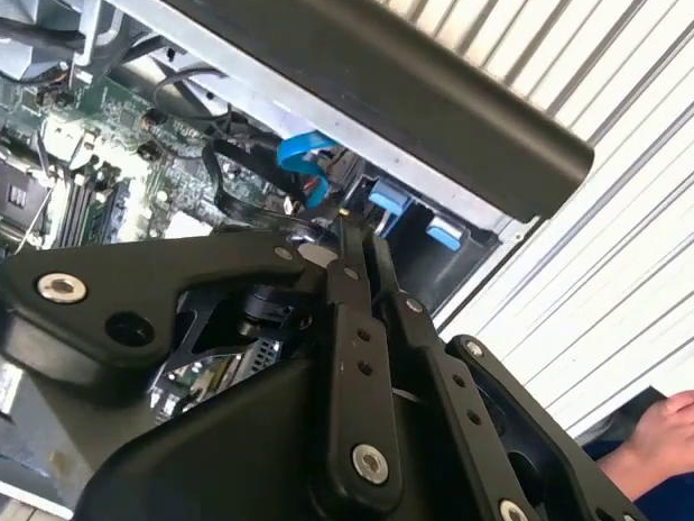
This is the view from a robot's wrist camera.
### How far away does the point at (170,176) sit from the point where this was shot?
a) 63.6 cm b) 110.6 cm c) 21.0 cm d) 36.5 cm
d)

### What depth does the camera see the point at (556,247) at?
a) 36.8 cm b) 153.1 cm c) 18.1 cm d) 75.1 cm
a)

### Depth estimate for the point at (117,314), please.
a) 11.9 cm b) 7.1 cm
b)

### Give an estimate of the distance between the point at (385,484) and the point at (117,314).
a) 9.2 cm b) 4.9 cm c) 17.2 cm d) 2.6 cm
b)

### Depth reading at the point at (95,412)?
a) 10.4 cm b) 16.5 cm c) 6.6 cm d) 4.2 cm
c)

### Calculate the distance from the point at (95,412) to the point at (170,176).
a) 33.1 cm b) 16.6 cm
a)

